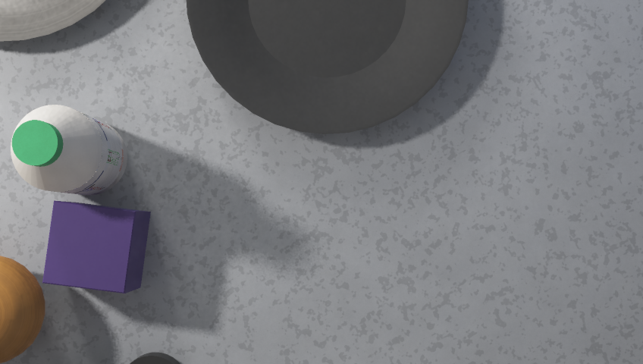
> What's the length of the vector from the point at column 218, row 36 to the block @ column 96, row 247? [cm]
19.3 cm.
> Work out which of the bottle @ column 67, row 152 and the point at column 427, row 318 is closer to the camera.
The bottle @ column 67, row 152.
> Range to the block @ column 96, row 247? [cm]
67.6 cm.
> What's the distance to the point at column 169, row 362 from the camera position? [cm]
71.5 cm.
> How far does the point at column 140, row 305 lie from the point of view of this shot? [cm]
73.6 cm.
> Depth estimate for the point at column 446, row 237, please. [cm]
73.9 cm.
